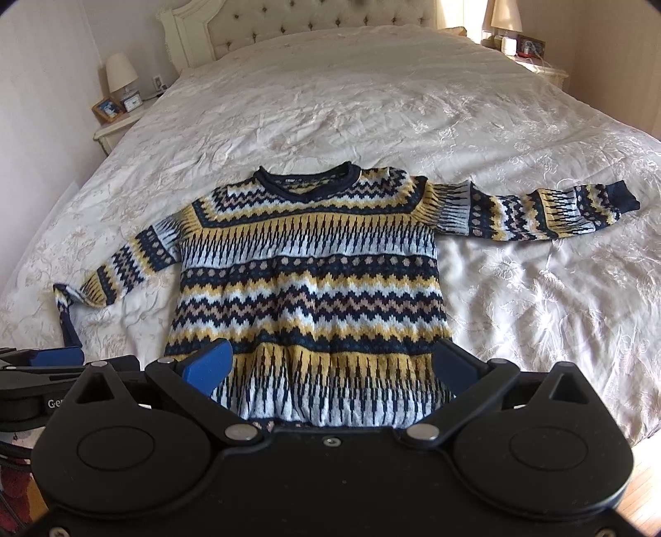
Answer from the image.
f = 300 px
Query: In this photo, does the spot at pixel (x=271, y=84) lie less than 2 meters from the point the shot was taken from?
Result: yes
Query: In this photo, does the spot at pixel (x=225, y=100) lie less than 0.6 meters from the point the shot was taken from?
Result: no
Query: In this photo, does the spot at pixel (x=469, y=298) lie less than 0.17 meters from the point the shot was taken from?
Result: no
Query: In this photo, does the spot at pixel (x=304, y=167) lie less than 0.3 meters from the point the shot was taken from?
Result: no
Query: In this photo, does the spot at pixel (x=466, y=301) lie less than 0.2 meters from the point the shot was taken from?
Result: no
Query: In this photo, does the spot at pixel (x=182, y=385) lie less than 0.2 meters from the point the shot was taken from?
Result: yes
